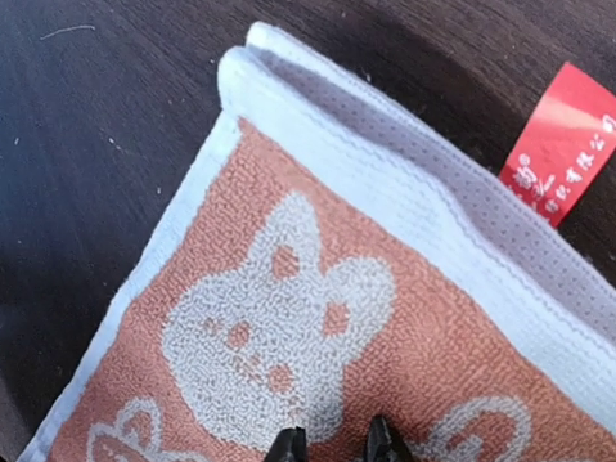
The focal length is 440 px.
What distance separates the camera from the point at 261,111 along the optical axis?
0.100 meters

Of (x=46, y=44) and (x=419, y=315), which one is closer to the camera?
(x=419, y=315)

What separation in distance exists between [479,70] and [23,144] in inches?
8.10

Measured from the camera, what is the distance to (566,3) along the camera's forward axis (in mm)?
81

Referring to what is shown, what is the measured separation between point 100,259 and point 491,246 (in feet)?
0.444

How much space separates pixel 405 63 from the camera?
100 millimetres

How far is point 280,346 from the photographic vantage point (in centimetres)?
10.3

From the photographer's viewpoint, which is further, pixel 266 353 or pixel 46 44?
pixel 46 44

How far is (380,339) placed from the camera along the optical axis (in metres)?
0.092

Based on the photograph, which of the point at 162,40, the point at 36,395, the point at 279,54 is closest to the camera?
the point at 279,54

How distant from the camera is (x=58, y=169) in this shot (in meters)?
0.166

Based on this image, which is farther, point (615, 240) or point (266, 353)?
point (266, 353)

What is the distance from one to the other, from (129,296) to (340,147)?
8.7cm

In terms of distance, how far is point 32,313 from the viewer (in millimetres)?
178

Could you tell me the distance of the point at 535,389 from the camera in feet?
0.235

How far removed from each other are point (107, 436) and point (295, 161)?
0.123 metres

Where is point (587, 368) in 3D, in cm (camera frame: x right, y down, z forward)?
(4.7, 2.4, 6.1)

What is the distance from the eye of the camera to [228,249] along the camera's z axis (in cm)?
11.3

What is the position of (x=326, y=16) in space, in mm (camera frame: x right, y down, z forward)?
(4, -59, 110)

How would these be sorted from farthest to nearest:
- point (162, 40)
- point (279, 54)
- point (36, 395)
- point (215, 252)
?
point (36, 395)
point (162, 40)
point (215, 252)
point (279, 54)

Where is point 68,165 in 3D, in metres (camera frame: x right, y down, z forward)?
(-0.100, -0.026, 0.163)

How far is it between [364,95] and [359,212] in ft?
0.082

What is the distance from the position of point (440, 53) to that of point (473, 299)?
0.193 feet
